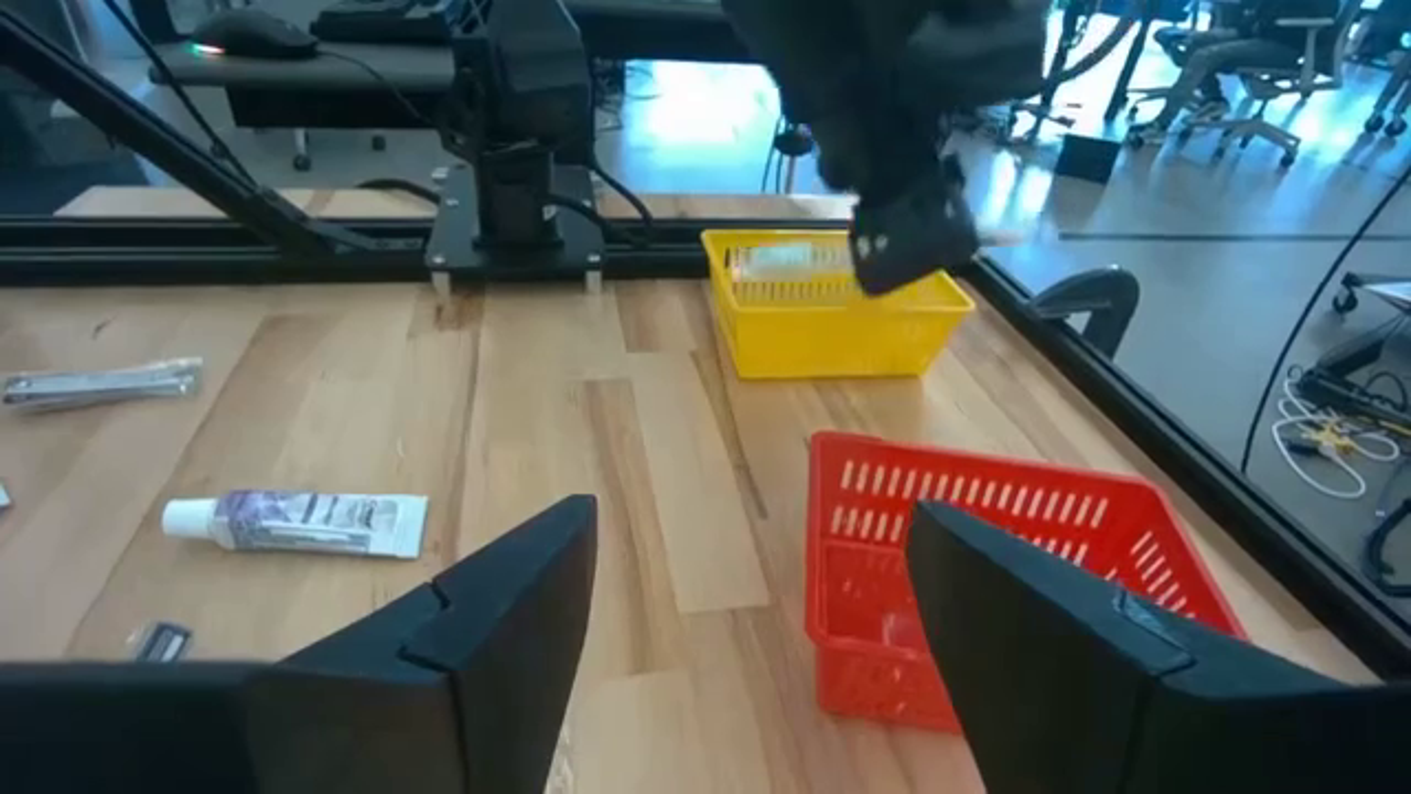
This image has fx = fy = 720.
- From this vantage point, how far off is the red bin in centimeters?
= 32
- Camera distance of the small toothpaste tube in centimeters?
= 30
